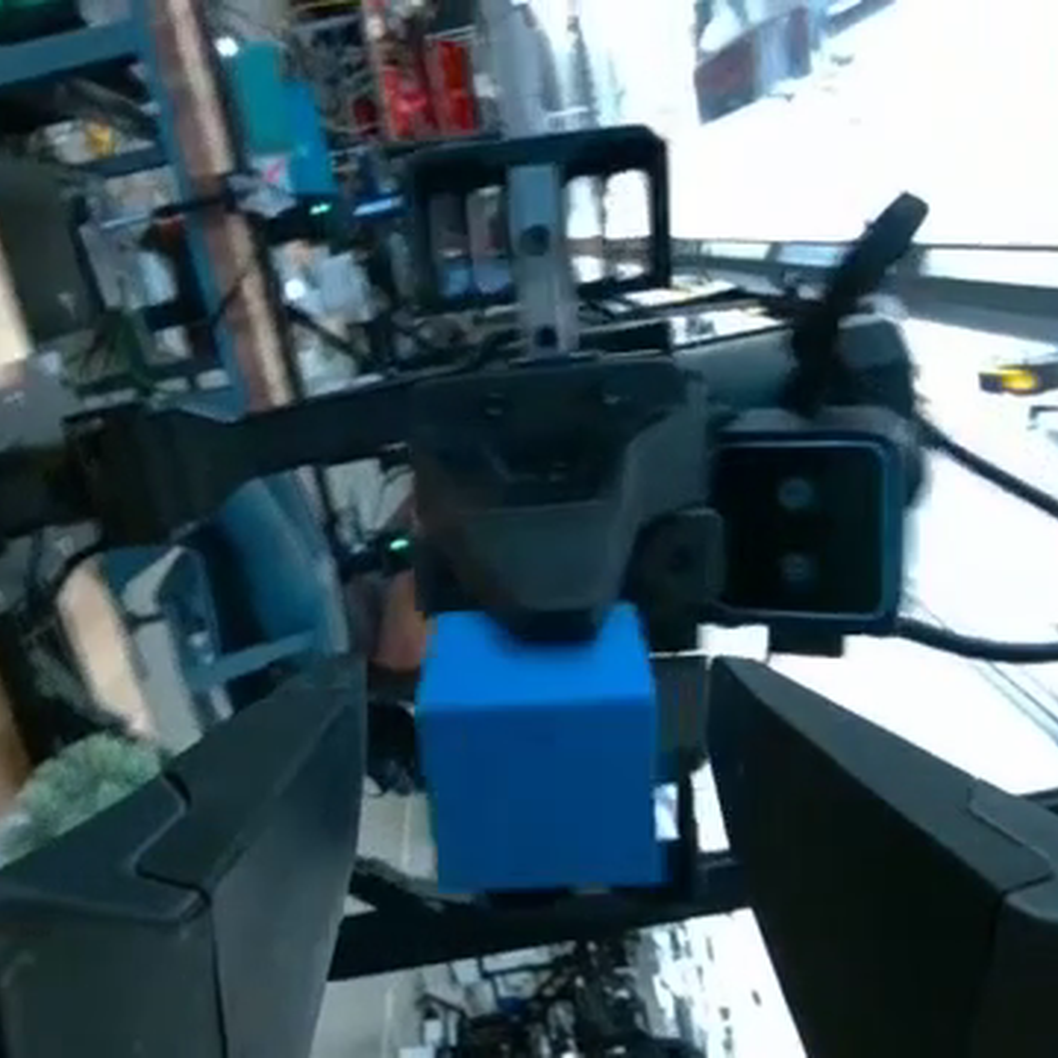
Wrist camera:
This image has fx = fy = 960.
Query: To grasp the cube @ <533, 745>, what opening width is needed?
Result: 3.0 cm
